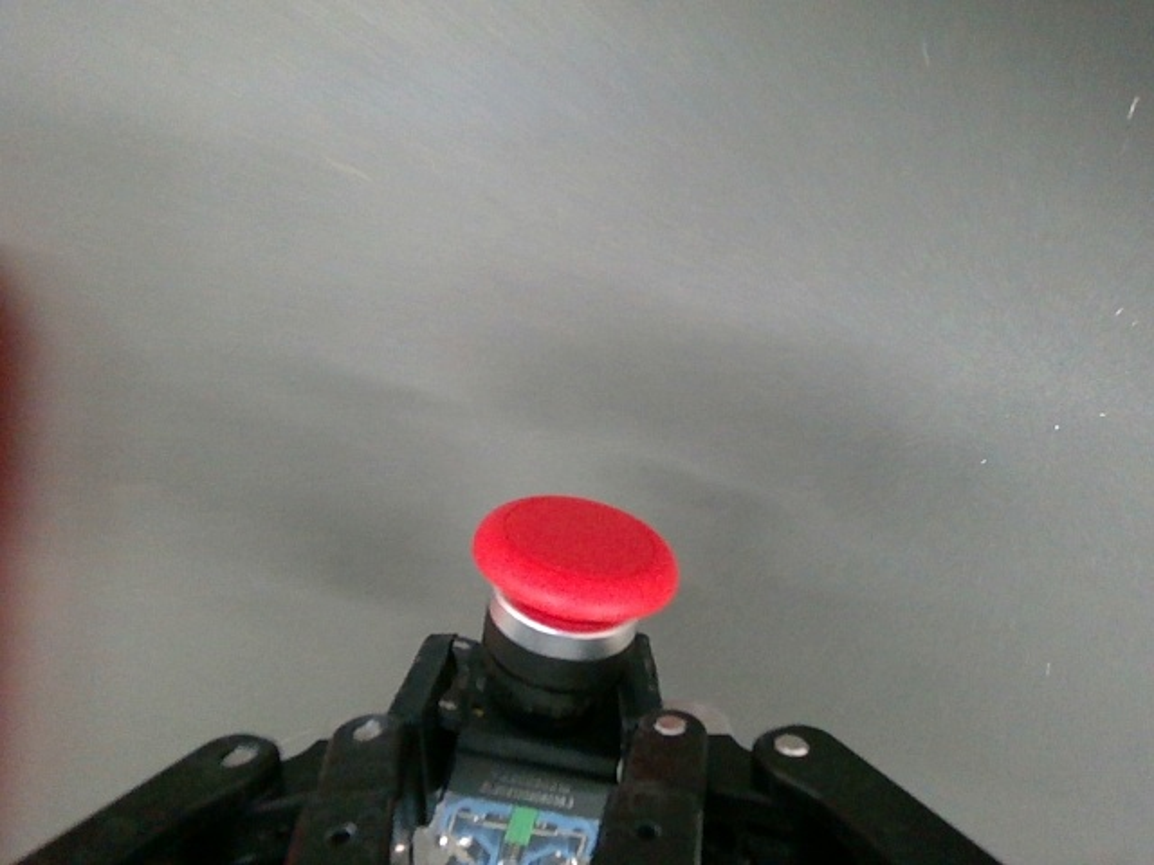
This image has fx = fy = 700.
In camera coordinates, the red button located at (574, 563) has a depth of 13 cm.
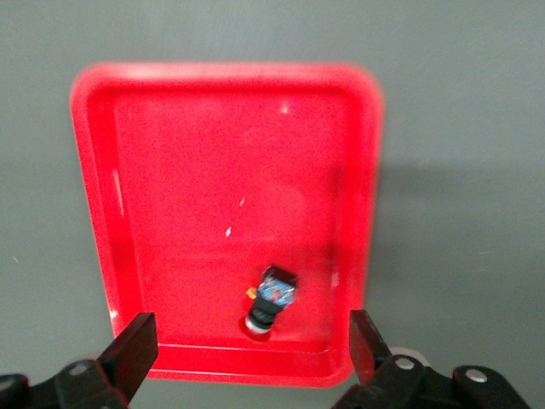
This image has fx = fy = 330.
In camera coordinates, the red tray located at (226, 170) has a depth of 32 cm.
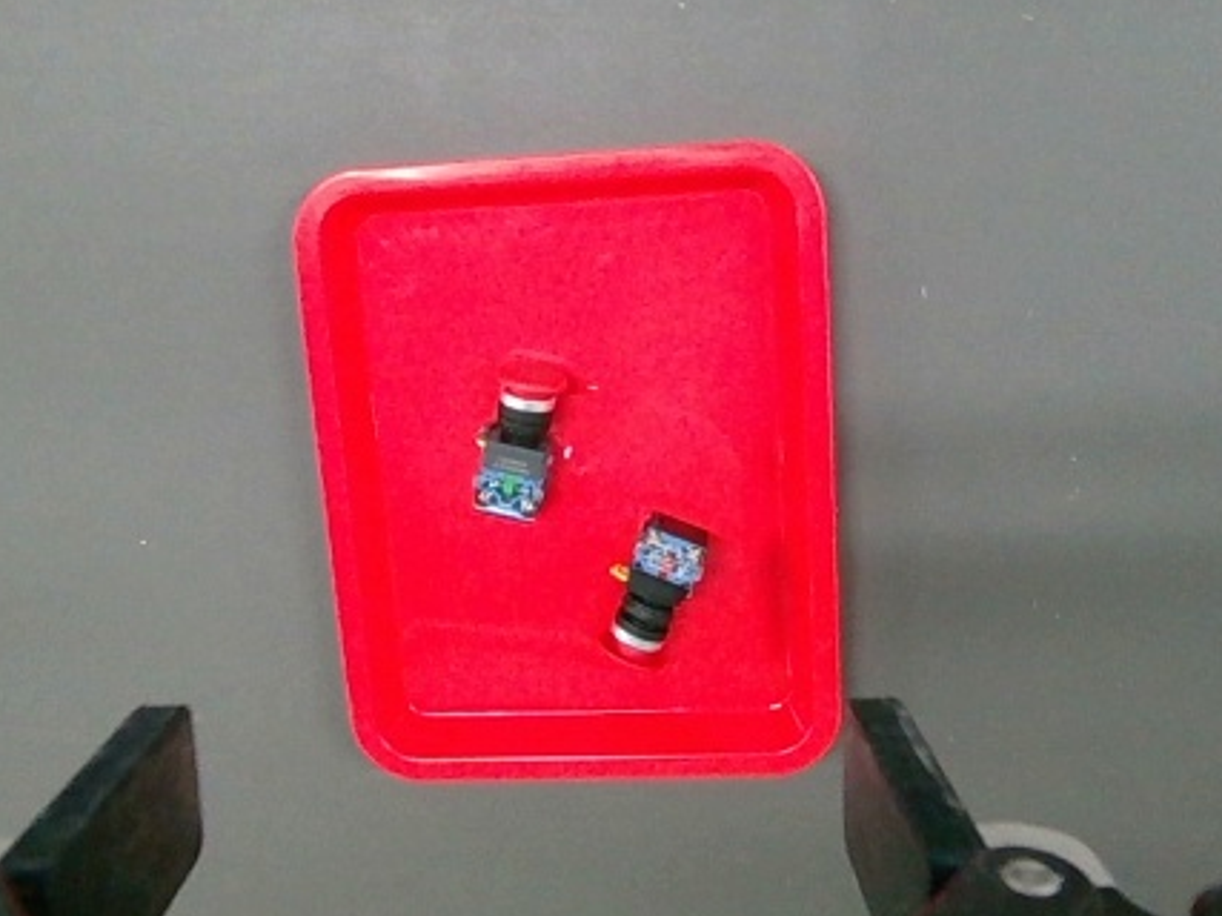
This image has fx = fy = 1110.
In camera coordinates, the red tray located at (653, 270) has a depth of 57 cm.
